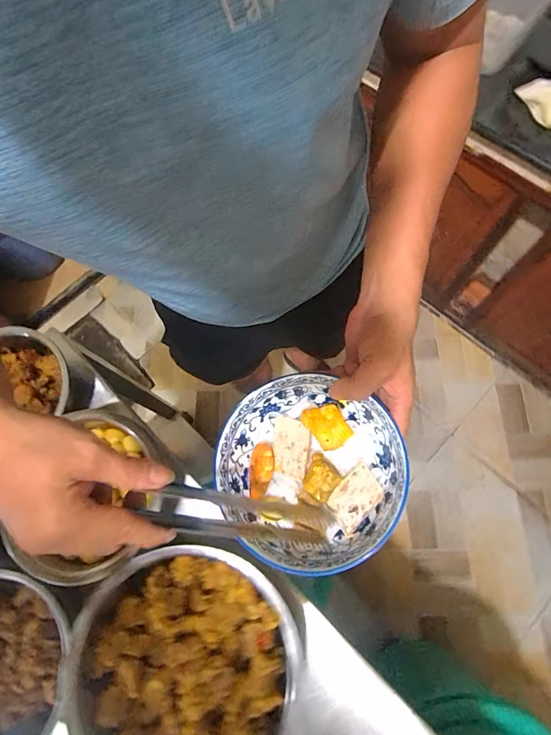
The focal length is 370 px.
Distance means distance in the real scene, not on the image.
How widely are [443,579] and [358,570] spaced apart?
0.25m

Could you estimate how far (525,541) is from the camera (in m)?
1.12

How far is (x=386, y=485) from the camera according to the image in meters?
0.34

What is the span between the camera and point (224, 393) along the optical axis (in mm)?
1300

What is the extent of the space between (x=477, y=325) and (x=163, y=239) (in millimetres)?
1283

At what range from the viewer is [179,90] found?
168 millimetres

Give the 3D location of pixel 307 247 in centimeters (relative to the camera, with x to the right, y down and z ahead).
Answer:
(3.1, -11.7, 35.7)

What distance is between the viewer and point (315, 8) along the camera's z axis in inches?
6.16

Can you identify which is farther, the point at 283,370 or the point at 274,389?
the point at 283,370

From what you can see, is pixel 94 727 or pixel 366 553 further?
pixel 94 727

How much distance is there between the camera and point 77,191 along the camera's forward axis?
20.4 centimetres

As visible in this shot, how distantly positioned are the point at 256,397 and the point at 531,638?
1.30 meters

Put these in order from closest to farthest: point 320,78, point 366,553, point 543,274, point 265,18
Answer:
point 265,18 < point 320,78 < point 366,553 < point 543,274

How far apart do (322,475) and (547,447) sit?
120.4 cm

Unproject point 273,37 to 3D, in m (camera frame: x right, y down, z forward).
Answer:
(-0.001, -0.141, 0.157)

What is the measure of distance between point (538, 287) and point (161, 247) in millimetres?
1112

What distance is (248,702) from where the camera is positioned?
392 mm

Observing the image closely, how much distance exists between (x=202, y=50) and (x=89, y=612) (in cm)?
50.1

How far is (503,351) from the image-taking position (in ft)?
4.09

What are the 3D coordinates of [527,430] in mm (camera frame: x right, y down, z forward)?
(834, 210, 1217)

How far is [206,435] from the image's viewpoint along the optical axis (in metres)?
1.28

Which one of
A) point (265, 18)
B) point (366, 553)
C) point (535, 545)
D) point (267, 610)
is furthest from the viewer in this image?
point (535, 545)

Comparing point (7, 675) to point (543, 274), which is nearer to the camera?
point (7, 675)
